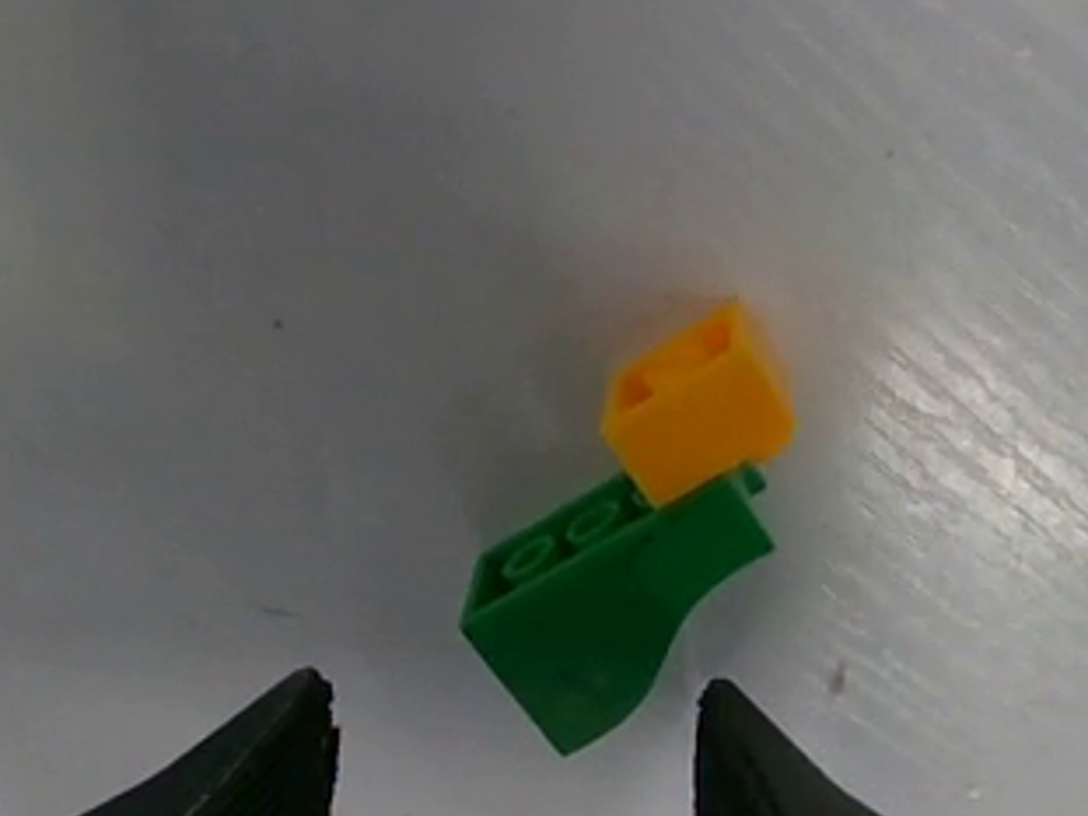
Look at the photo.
Query: On the screen, to get to the orange-yellow lego seen at x=697, y=400, which vertical direction does the green lego seen at x=596, y=611 need to take?
[1] up
[2] down
Result: [1] up
Query: Hey, quick question: would the orange-yellow lego seen at x=697, y=400 be narrow enough for the gripper if the fingers open to 7.4 mm?
[1] Yes
[2] No
Result: [2] No
